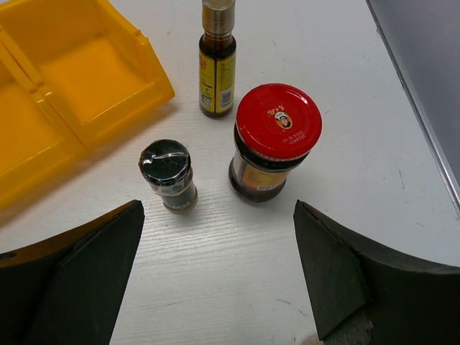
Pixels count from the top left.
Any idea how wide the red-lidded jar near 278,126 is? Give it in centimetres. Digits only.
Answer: 6.0
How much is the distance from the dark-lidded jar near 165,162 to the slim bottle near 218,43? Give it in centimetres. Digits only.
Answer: 12.4
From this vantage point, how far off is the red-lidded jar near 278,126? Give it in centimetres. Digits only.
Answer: 21.0
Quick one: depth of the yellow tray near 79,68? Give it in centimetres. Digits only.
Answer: 37.5
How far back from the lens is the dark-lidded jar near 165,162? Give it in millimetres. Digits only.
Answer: 227
